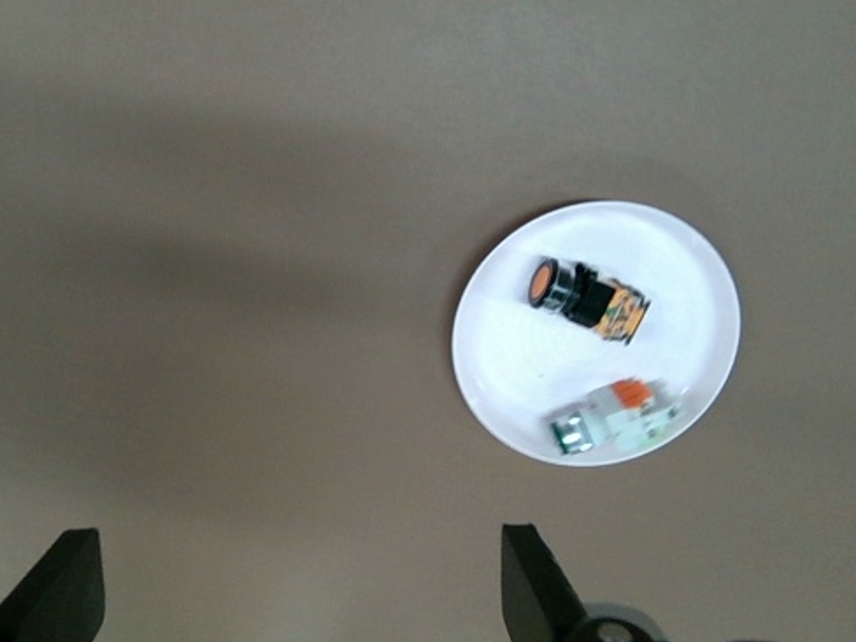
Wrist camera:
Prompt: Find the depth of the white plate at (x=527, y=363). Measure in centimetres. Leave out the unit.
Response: 46.7

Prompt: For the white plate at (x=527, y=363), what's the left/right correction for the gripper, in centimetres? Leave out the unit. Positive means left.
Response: -13.8

